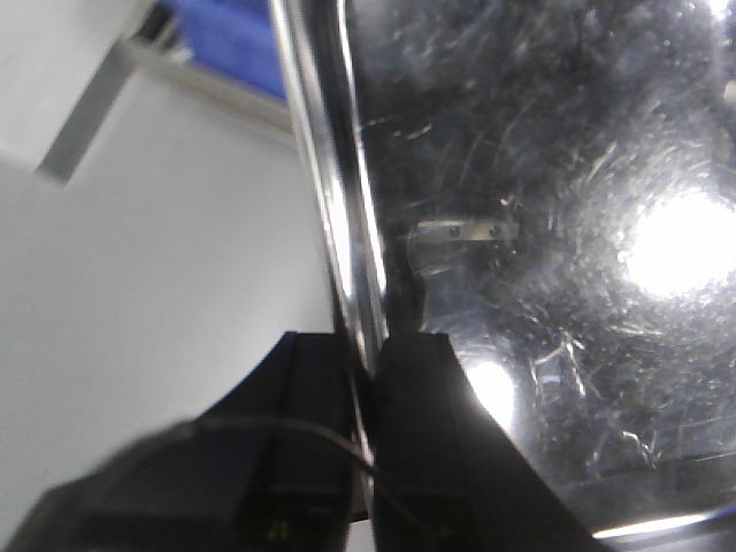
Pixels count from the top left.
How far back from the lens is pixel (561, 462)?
Around 15.7 cm.
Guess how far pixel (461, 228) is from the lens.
Approximately 14.1 cm.
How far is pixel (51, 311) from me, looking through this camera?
Looks like 100.3 cm.
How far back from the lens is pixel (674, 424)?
Roughly 15.6 cm from the viewpoint.
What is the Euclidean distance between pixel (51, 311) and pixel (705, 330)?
~106.1 cm
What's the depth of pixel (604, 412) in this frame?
Pixel (604, 412) sits about 15.4 cm away.
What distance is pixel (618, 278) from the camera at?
I'd estimate 14.5 cm.
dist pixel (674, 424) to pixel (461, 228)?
Roughly 8.2 cm.
